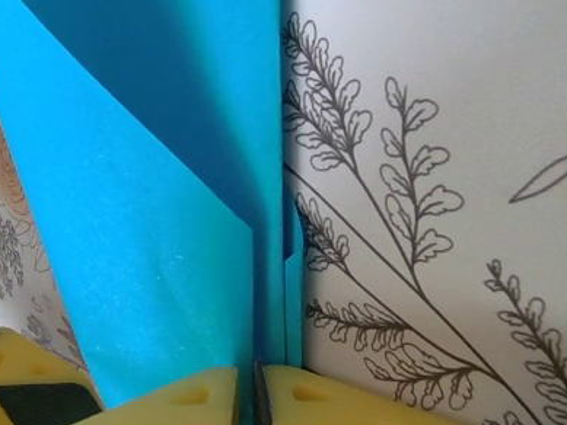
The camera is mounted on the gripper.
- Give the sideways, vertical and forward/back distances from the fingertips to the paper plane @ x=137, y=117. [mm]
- You'd move 17 mm to the left, 42 mm up and 15 mm forward.
